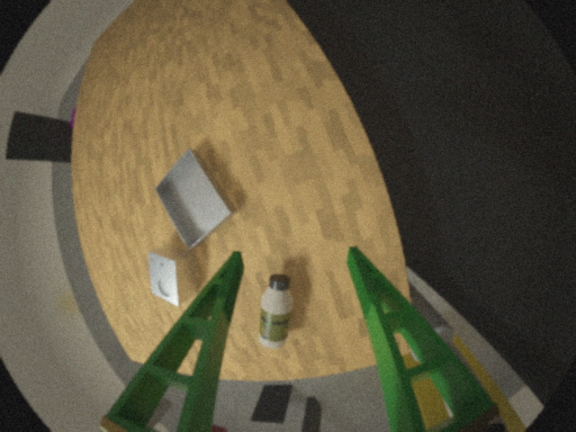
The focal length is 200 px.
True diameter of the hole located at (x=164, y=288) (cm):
3.3
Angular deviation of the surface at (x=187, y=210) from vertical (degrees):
90
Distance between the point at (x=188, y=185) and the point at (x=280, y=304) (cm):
24.1
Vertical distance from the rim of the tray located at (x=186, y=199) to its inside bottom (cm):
2.5
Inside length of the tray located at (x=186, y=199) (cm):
12.4
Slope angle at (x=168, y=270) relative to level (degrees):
1
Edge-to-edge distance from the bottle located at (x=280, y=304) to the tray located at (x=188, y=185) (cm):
10.3
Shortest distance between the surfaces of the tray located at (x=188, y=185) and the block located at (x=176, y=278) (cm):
1.4
